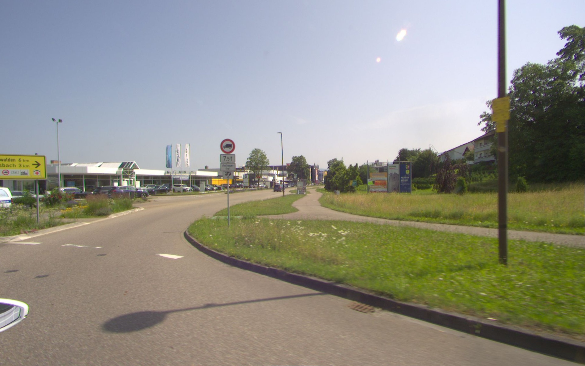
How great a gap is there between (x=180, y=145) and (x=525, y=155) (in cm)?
5025

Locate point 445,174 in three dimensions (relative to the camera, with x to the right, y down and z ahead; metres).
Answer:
(19.81, -1.70, 38.91)

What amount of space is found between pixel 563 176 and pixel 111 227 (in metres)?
45.8

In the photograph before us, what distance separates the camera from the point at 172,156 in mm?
49946

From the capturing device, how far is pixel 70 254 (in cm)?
740

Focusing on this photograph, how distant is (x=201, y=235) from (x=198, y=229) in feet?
5.75

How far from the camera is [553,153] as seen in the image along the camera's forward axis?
36.9 metres

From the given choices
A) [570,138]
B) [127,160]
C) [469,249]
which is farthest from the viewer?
[127,160]

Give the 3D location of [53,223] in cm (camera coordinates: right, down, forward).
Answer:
(-1021, 142, 1278)

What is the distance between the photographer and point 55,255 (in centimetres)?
724

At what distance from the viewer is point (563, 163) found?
37611 mm

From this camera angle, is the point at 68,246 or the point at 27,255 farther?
the point at 68,246

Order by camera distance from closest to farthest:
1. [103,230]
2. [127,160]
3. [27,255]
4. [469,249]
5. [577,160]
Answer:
[469,249] < [27,255] < [103,230] < [577,160] < [127,160]

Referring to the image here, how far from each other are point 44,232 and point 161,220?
4.78m

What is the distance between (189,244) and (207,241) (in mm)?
818

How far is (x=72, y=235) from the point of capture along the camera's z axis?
10.5 metres

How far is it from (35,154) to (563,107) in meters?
51.2

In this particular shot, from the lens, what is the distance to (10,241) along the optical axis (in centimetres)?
962

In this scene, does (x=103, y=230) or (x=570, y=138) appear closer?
(x=103, y=230)

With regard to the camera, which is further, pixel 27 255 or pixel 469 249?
pixel 27 255

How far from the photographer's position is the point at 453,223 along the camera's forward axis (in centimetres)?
1197

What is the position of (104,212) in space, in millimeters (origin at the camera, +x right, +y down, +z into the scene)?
(-11149, 1370, 17740)

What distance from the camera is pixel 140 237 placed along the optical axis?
995 centimetres
